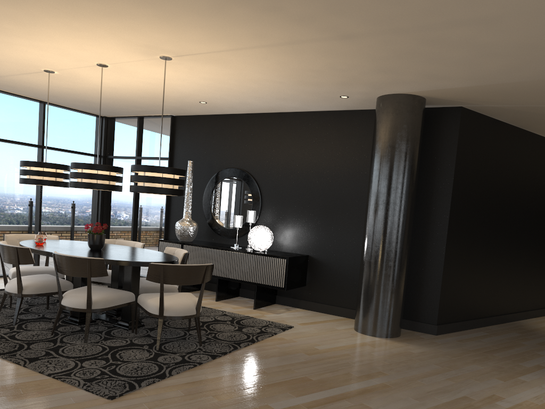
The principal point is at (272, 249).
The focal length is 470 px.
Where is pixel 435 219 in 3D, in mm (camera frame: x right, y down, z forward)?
(1965, -361, 5679)

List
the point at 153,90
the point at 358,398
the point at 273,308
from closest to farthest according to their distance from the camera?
the point at 358,398
the point at 153,90
the point at 273,308

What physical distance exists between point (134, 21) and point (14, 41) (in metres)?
1.57

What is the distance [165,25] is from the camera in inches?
146

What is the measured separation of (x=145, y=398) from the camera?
3248mm

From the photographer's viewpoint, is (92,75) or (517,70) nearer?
(517,70)

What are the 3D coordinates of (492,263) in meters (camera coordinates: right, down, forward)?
(2.99, 0.19, 6.38)

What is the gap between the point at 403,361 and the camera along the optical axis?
4.57 metres

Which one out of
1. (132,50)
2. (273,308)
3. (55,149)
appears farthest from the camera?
(55,149)

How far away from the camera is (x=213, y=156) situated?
729 centimetres

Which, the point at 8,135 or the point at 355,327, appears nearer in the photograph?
the point at 355,327

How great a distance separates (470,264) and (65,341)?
4793 mm

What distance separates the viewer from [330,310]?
6379mm

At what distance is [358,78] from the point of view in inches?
186

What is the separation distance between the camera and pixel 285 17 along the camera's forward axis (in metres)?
3.37

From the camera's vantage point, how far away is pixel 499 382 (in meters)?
4.19

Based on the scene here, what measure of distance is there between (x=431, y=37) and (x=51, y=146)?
6.26 metres

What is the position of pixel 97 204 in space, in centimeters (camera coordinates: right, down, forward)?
(-313, -81, 841)

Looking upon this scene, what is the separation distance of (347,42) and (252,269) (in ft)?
10.8

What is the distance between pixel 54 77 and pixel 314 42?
3592 mm

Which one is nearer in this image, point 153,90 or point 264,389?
point 264,389

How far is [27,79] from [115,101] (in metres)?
1.26

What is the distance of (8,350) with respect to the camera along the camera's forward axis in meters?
3.92
